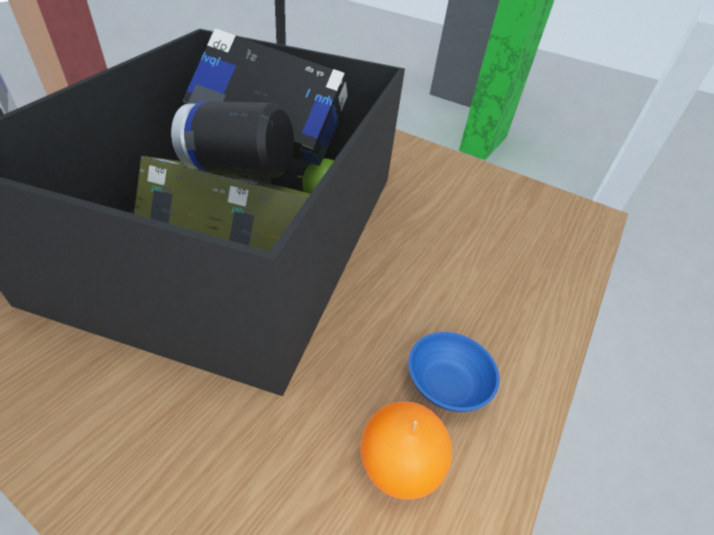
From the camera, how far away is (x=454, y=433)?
381 millimetres

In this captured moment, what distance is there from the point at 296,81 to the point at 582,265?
43.3cm

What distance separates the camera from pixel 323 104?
1.673ft

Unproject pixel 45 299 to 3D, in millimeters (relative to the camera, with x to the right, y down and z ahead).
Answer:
(-294, 30, 406)

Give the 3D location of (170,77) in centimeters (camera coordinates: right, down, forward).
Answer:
(-24.7, -25.1, 56.6)

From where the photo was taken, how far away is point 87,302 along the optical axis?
386 mm

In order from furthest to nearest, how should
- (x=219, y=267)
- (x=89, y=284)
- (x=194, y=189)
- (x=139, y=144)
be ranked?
(x=139, y=144) > (x=194, y=189) > (x=89, y=284) > (x=219, y=267)

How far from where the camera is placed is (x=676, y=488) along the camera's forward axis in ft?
3.810

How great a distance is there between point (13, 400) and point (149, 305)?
14.7cm

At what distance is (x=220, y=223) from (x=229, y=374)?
0.174 m

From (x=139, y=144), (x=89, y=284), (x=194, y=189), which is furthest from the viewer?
(x=139, y=144)

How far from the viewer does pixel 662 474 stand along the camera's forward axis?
118.5 centimetres

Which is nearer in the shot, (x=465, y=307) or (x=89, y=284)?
(x=89, y=284)

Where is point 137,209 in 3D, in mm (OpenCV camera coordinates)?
(-253, -67, 496)

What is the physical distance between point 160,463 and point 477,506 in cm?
25.4

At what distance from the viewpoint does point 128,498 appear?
32.1 cm

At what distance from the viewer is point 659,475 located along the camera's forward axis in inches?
46.54

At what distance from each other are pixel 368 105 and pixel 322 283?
30.3 centimetres

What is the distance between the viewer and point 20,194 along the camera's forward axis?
311 millimetres

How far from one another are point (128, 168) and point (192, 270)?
0.311m

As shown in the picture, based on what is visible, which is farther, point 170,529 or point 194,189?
point 194,189

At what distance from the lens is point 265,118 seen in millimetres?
410
